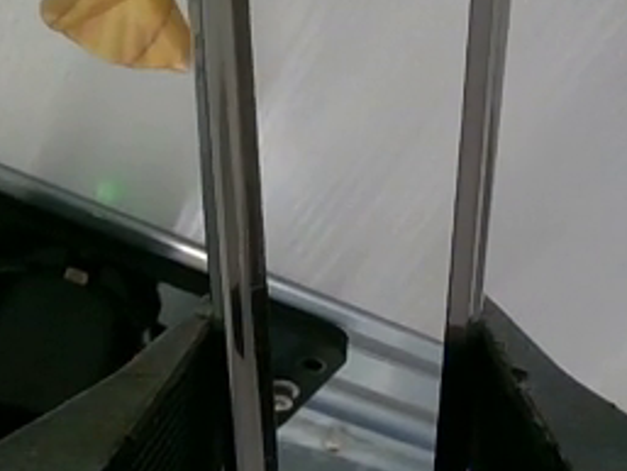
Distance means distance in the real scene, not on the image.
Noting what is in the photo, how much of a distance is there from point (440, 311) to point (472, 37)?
0.12 meters

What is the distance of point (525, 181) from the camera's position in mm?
282

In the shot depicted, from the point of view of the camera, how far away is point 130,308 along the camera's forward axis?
32.7cm

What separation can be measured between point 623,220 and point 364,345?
11.0 centimetres

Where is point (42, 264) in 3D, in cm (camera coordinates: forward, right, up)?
(31.3, -8.7, -0.9)

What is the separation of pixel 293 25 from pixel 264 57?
0.046 feet

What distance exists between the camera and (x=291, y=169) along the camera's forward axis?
29.1 centimetres

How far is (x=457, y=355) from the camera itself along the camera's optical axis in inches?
5.56

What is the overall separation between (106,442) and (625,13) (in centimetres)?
19.0

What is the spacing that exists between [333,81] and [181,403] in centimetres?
17.4

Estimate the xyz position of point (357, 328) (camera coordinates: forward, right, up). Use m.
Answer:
(0.348, 0.016, -0.033)

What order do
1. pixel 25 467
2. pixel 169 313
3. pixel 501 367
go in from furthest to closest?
pixel 169 313
pixel 501 367
pixel 25 467

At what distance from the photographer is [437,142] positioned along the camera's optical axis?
0.901 ft

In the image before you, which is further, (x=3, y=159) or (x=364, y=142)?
(x=3, y=159)

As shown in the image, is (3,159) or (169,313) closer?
(3,159)

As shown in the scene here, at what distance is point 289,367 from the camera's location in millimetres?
367

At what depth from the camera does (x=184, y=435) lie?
0.10 meters

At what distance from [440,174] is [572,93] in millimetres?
48

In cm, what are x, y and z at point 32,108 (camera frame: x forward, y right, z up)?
(28.3, -8.2, 3.7)

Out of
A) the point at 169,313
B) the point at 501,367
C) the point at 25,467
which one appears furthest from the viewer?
the point at 169,313

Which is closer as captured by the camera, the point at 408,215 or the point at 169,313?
the point at 408,215

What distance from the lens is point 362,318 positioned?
0.34 meters

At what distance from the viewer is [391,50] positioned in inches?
9.90
